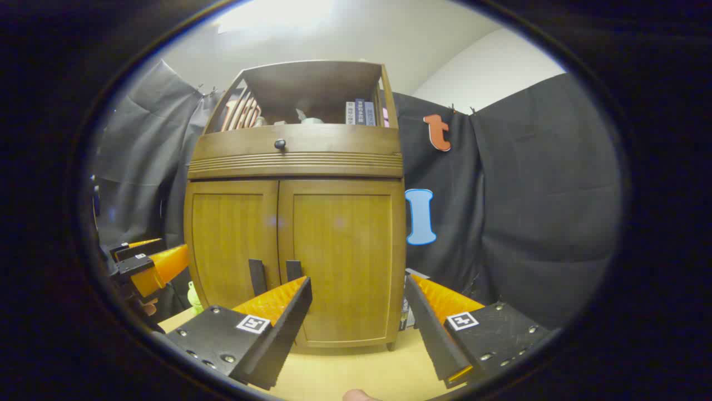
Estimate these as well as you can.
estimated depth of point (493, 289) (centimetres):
62.9
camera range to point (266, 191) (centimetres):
35.2
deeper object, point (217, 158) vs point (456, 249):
point (456, 249)
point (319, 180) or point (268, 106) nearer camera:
point (319, 180)
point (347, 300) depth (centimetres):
35.7
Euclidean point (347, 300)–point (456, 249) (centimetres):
83.9
